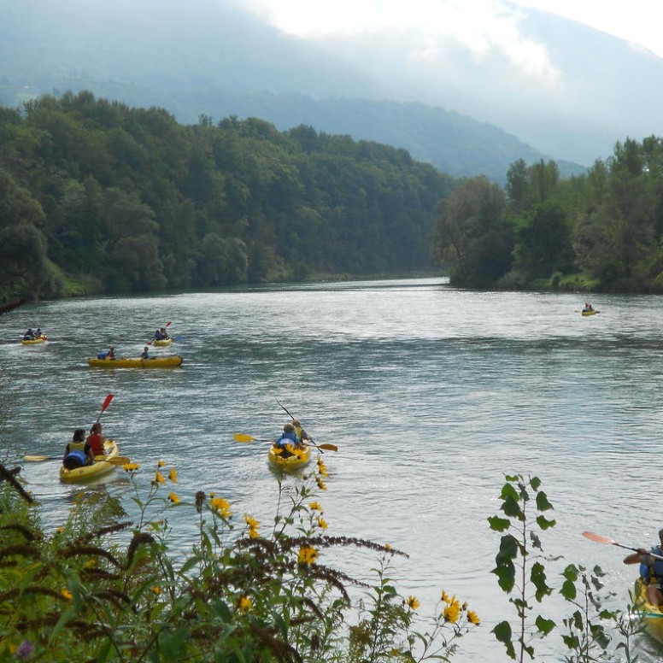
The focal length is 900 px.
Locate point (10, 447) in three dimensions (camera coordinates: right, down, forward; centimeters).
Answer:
(-796, 287, 2230)

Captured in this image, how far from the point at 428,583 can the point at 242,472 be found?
733cm

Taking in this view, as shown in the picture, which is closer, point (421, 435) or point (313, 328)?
point (421, 435)

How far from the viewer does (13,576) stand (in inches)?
228

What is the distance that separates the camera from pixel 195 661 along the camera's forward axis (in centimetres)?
421

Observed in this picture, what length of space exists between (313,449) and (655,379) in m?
15.7

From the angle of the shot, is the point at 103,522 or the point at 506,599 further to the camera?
the point at 506,599

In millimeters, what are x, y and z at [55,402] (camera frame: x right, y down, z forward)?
(-9130, 2357, 29703)

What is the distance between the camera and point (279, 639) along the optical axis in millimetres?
3992

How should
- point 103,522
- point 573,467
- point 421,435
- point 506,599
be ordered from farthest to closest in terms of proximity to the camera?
point 421,435 > point 573,467 > point 506,599 > point 103,522

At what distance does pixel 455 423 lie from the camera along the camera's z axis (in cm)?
2533

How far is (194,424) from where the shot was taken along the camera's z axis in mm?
25781

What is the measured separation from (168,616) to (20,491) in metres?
1.13

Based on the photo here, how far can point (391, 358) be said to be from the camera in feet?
133

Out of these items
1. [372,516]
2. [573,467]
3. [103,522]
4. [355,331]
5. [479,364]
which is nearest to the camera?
[103,522]

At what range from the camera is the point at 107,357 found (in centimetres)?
3862

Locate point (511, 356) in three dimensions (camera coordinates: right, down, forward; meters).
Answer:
(8.08, 1.13, 40.41)

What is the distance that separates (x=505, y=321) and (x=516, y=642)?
46476mm

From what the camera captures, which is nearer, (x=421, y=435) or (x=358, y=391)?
(x=421, y=435)

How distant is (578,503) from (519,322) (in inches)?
1565

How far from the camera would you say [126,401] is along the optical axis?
3080 cm

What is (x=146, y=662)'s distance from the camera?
15.0 ft

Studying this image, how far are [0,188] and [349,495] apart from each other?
69.9m
